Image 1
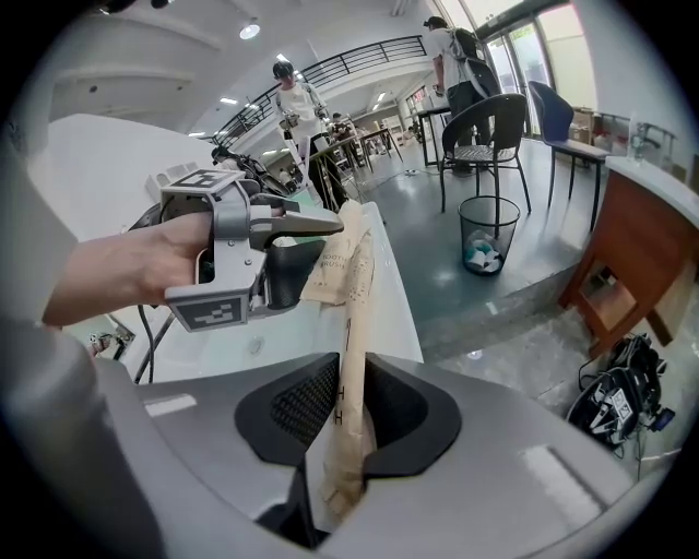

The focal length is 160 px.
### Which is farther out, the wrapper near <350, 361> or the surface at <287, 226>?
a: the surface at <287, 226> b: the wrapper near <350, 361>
a

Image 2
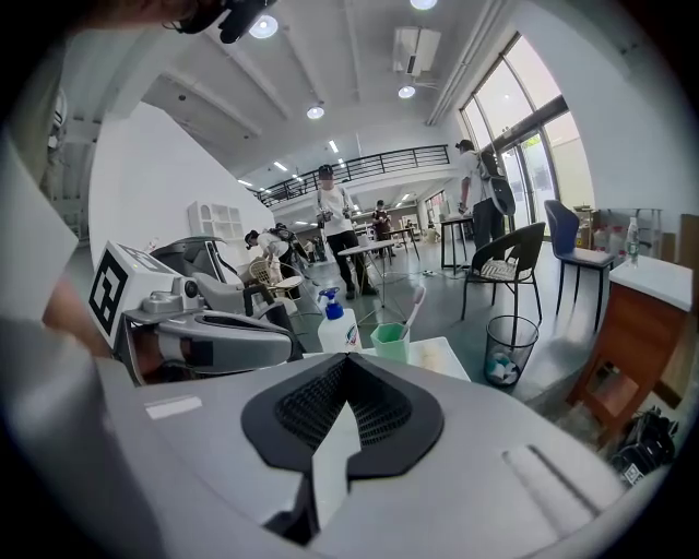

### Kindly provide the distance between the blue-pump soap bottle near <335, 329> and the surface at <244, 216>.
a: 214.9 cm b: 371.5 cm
b

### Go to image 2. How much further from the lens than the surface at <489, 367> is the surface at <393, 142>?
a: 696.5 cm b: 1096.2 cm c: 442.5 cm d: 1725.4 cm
c

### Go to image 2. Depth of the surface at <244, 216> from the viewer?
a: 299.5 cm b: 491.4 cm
a

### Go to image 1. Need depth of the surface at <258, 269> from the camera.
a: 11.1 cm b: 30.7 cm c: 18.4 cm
a

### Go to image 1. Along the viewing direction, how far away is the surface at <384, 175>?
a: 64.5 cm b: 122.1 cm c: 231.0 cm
c

